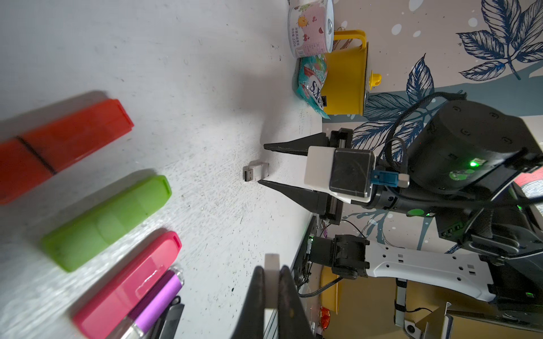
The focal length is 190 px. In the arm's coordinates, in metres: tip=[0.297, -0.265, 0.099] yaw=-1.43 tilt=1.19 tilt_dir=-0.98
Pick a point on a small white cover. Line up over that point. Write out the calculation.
Small white cover: pixel (271, 258)
Where the gripper would land: (166, 245)
Error right in the image: about 0.002 m
Error up in the image: about 0.007 m (measured in the arm's xy plane; from this camera angle, the point appears below the landing spot)
Image right, in the arm's axes = (cos(yaw), sin(yaw)) = (cos(-1.43), sin(-1.43)) = (0.140, -0.990)
Image up, in the arm's axes = (-sin(yaw), cos(yaw)) = (0.990, 0.140)
Move = error right * image right + error up * image up = 0.002 * (0.140, -0.990) + 0.007 * (0.990, 0.140) = (0.007, -0.001) m
Goal = tip + move = (0.297, -0.265) + (0.007, -0.001) = (0.304, -0.266) m
Distance to move = sqrt(0.007^2 + (-0.001)^2) = 0.007 m
Lined up before the move (within 0.02 m)? 0.007 < 0.02, so yes
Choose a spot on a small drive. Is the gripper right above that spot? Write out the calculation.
Small drive: pixel (256, 174)
Where the gripper would land: (166, 245)
Error right in the image: about 0.131 m
Error up in the image: about 0.032 m
Image right, in the arm's axes = (cos(yaw), sin(yaw)) = (cos(-1.43), sin(-1.43)) = (0.140, -0.990)
Image up, in the arm's axes = (-sin(yaw), cos(yaw)) = (0.990, 0.140)
Move = error right * image right + error up * image up = 0.131 * (0.140, -0.990) + 0.032 * (0.990, 0.140) = (0.050, -0.125) m
Goal = tip + move = (0.297, -0.265) + (0.050, -0.125) = (0.347, -0.390) m
Distance to move = sqrt(0.050^2 + (-0.125)^2) = 0.135 m
Lined up (within 0.02 m)? 0.135 >= 0.02, so no
